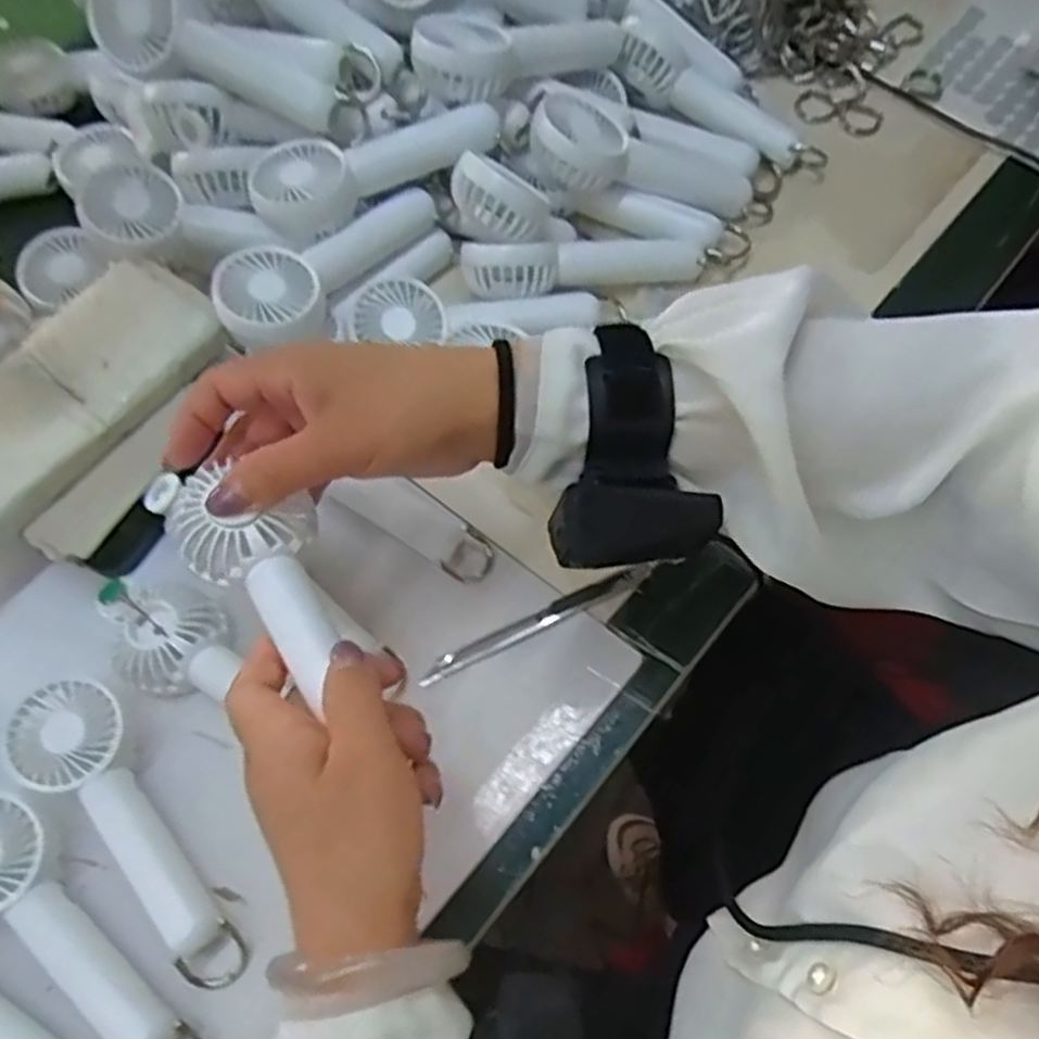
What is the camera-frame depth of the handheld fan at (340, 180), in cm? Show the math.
Edges: (263, 223), (488, 104)
True size parallel to the image plane: about 14.8 cm
Apparent size = sqrt((488 - 263)^2 + (223 - 104)^2) = 255 px
Focal length: about 800 px
Depth = focal length * true size / apparent size = 800 * 14.8 / 255 = 46.4 cm
